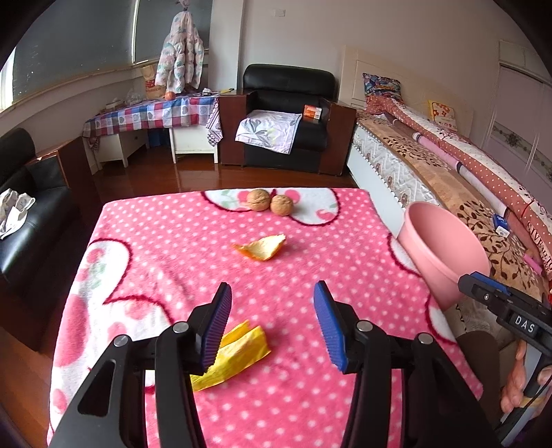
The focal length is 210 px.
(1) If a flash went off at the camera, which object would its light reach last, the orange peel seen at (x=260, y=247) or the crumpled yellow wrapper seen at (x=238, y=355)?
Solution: the orange peel
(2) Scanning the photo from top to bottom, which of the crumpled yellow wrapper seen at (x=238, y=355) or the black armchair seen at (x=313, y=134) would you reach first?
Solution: the black armchair
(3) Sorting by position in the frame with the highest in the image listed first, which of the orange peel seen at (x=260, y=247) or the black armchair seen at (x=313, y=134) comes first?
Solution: the black armchair
